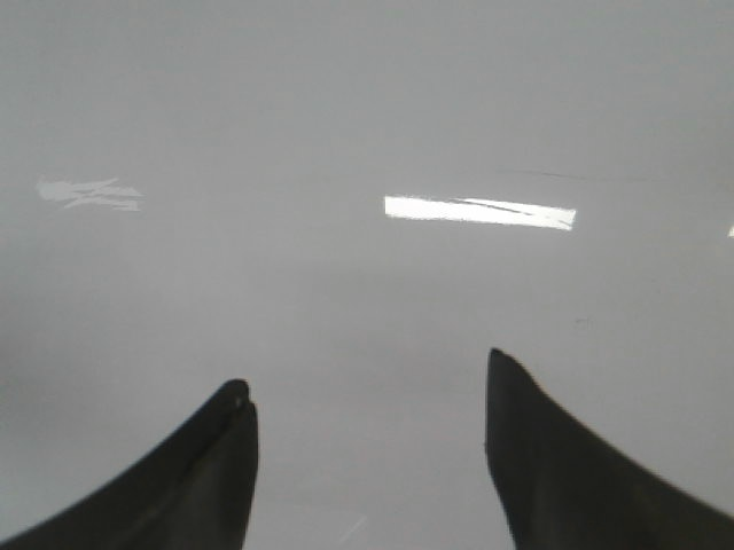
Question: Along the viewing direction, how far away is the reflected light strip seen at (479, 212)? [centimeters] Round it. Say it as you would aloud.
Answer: Thirty-nine centimetres

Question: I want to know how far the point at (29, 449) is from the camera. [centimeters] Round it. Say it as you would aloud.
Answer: Forty-four centimetres

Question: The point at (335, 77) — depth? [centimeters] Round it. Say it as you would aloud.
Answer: Forty centimetres

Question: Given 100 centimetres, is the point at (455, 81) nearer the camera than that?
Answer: Yes

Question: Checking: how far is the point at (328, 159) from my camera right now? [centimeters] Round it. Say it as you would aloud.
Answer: Forty centimetres

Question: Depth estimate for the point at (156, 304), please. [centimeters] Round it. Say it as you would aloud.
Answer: Forty-two centimetres

